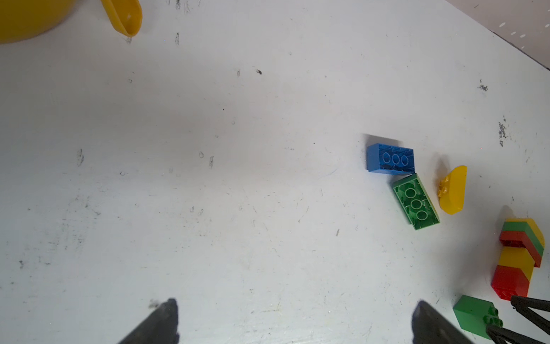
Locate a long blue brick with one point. (391, 157)
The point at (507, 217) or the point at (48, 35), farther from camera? The point at (507, 217).
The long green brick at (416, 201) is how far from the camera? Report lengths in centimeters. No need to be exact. 30 centimetres.
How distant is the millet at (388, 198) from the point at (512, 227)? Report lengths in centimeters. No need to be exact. I don't see any millet in this image.
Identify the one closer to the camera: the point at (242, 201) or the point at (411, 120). The point at (242, 201).
